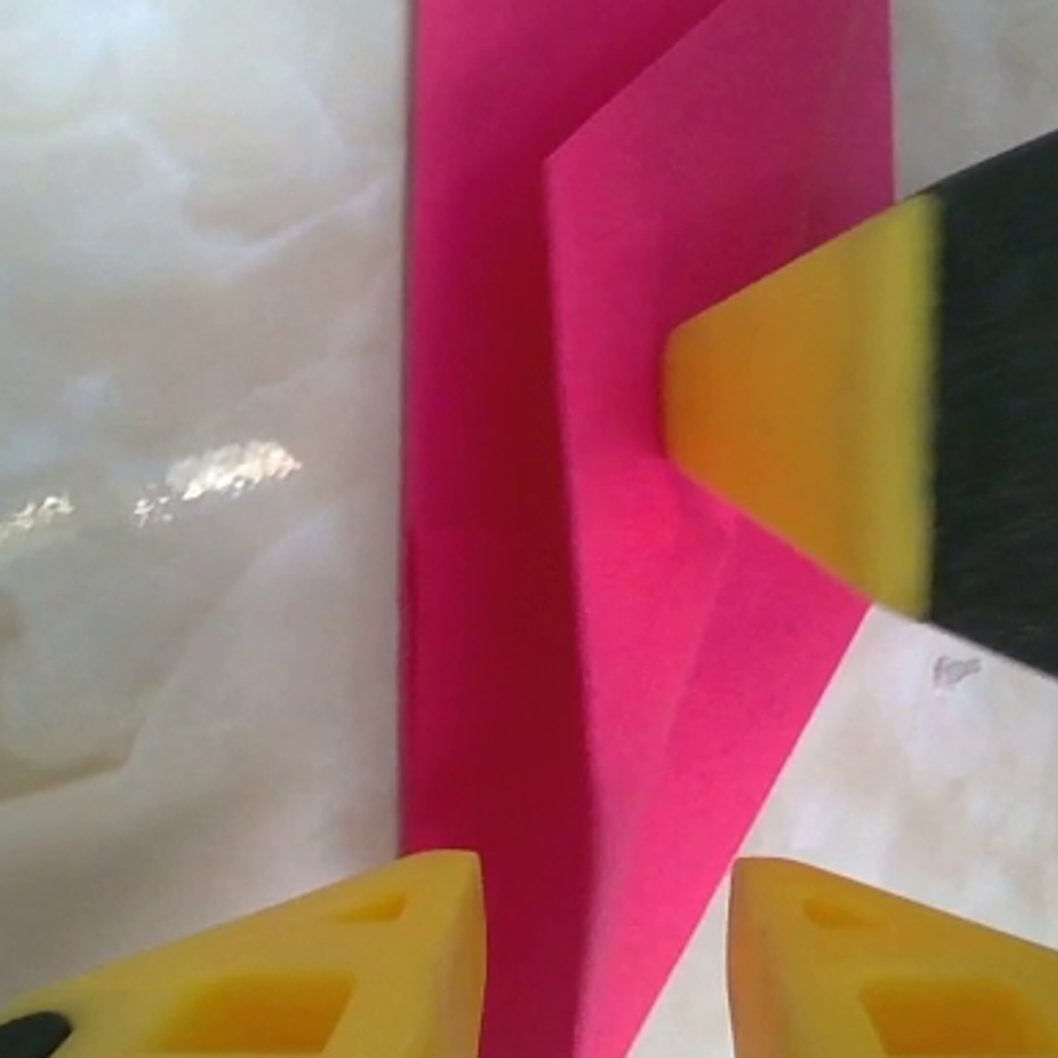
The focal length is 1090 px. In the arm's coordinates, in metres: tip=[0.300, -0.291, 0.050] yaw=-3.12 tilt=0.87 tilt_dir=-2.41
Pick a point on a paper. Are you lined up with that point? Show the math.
Paper: pixel (622, 48)
Spot straight below the gripper: (400, 838)
Gap right in the picture ≈ 0.030 m
Gap up in the picture ≈ 0.100 m
Picture right, in the arm's axes = (cos(yaw), sin(yaw)) = (cos(-3.12), sin(-3.12)) = (-1.000, -0.022)
Picture up, in the arm's axes = (-sin(yaw), cos(yaw)) = (0.022, -1.000)
Move = gap right × picture right + gap up × picture up = 0.030 × (-1.000, -0.022) + 0.100 × (0.022, -1.000) = (-0.028, -0.101) m
Goal = tip + move = (0.300, -0.291) + (-0.028, -0.101) = (0.272, -0.392) m
Distance to move = √((-0.028)² + (-0.101)²) = 0.105 m
Lined up (within 0.02 m)? 0.105 ≥ 0.02, so no
